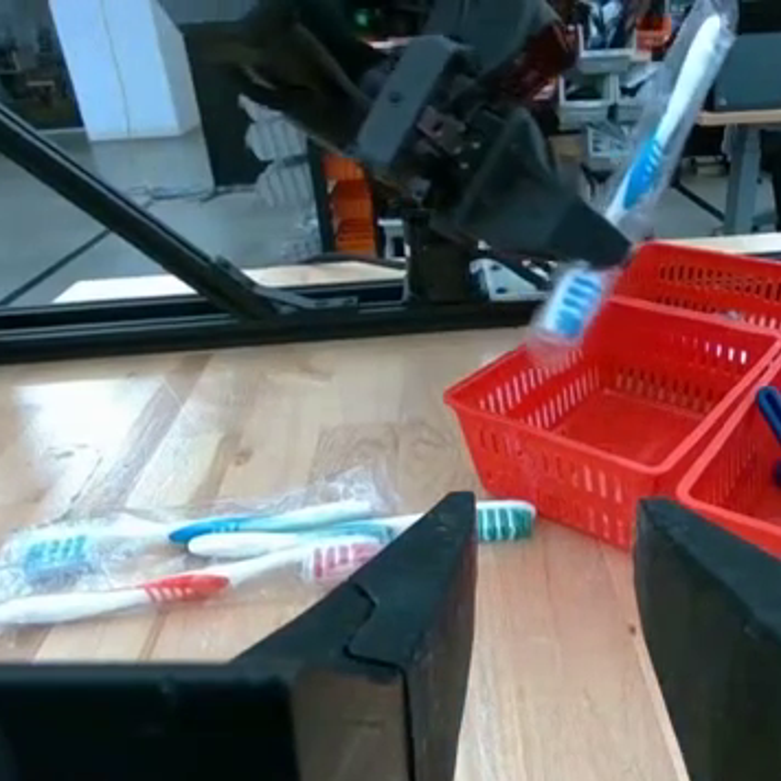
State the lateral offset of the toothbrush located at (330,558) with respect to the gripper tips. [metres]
left 0.077
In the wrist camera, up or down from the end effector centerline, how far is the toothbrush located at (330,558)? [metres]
down 0.119
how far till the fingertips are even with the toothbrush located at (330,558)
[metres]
0.168
